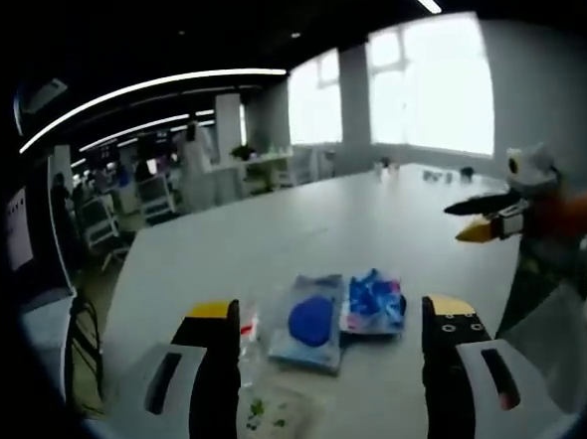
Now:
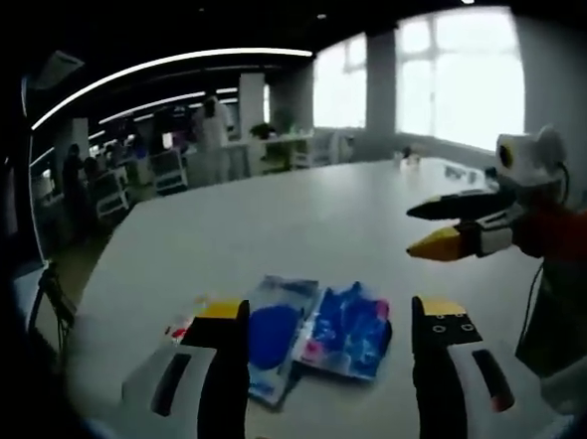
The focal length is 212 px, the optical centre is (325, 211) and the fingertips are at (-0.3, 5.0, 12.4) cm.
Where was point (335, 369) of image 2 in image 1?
[374, 331]
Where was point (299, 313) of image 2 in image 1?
[331, 300]
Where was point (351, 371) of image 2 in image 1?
[387, 329]
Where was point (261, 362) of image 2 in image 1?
[311, 341]
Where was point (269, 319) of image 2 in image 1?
[308, 308]
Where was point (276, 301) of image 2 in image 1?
[310, 294]
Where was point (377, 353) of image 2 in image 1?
[399, 315]
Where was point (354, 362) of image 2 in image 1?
[386, 322]
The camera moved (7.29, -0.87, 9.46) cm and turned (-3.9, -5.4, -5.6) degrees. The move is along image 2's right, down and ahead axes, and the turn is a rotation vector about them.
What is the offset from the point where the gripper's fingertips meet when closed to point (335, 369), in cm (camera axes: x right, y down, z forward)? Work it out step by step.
Match in image 1: (374, 331)
Lens distortion: too large to triangulate
Depth by eye ≈ 18.9 cm
Right of the camera ≈ 1.2 cm
Down from the camera ≈ 17.8 cm
Offset = (right, down, depth) - fingertips = (1.2, 17.8, 18.9) - (-0.3, 5.0, 12.4) = (1.5, 12.8, 6.5) cm
Would the fingertips close on that exact spot? no
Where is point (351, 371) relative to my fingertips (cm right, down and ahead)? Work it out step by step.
Match in image 1: (387, 329)
Lens distortion: too large to triangulate
Depth by eye ≈ 18.5 cm
Right of the camera ≈ 3.0 cm
Down from the camera ≈ 17.9 cm
Offset = (right, down, depth) - fingertips = (3.0, 17.9, 18.5) - (-0.3, 5.0, 12.4) = (3.3, 12.9, 6.1) cm
Would the fingertips close on that exact spot? no
